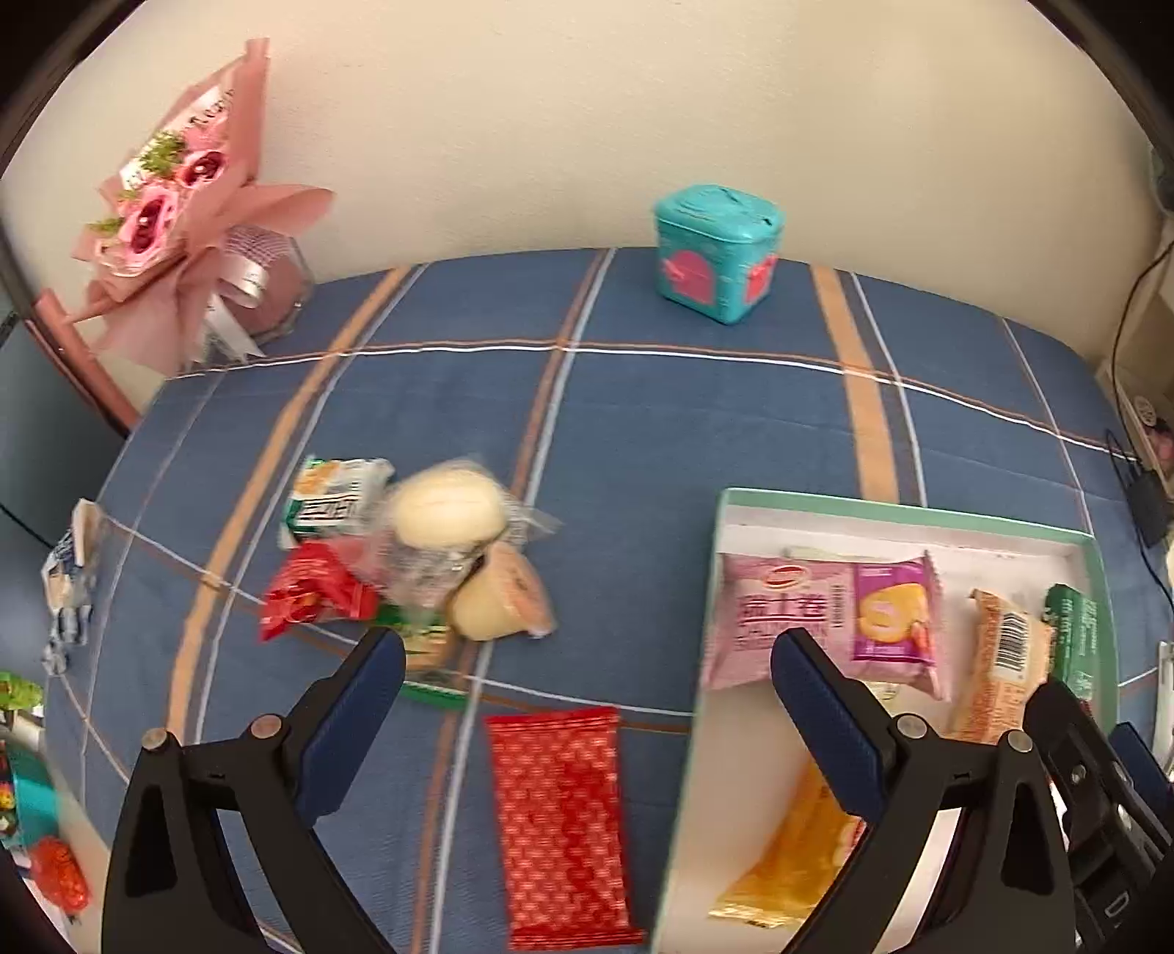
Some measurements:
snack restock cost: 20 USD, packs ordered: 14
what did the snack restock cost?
20 USD

Which one's further back, the green-rimmed white box at (903,511) or the red patterned pack at (562,815)?
the green-rimmed white box

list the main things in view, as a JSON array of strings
["bouquet", "small lidded box", "wrapped snacks", "open tray", "checked tablecloth", "gripper fingers", "black cable"]

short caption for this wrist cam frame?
Gripper over a table of wrapped snacks

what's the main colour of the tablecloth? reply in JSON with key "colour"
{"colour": "blue"}

